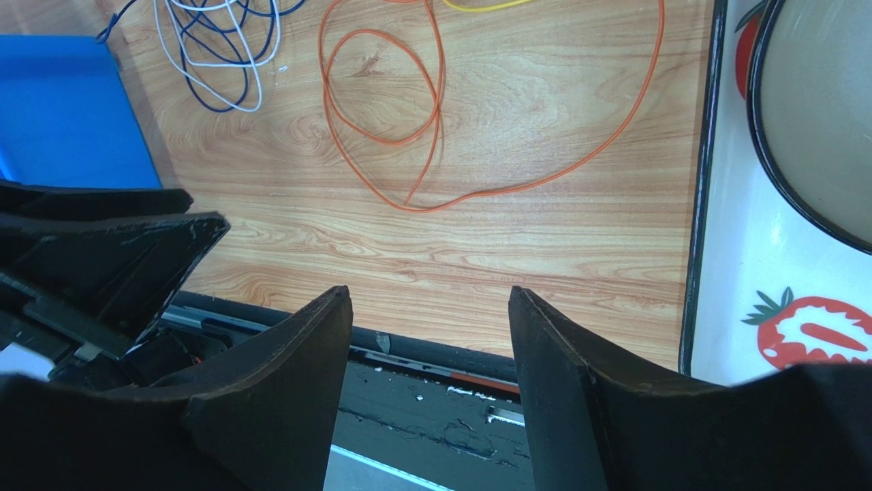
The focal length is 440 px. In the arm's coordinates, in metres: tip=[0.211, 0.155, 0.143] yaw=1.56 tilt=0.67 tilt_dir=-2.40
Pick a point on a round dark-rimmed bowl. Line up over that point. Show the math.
Round dark-rimmed bowl: pixel (809, 73)
Where the gripper would land: (538, 192)
Error right in the picture: about 0.100 m
Error up in the picture: about 0.068 m
Picture right, in the arm's axes = (cos(yaw), sin(yaw)) = (cos(1.56), sin(1.56)) = (0.011, 1.000)
Picture up, in the arm's axes = (-sin(yaw), cos(yaw)) = (-1.000, 0.011)
Move = error right * picture right + error up * picture up = 0.100 * (0.011, 1.000) + 0.068 * (-1.000, 0.011) = (-0.067, 0.101) m
New position = tip + move = (0.211, 0.155) + (-0.067, 0.101) = (0.144, 0.256) m
Distance to move = sqrt((-0.067)^2 + 0.101^2) = 0.121 m
Lined up before moving (within 0.02 m)? 0.121 >= 0.02, so no
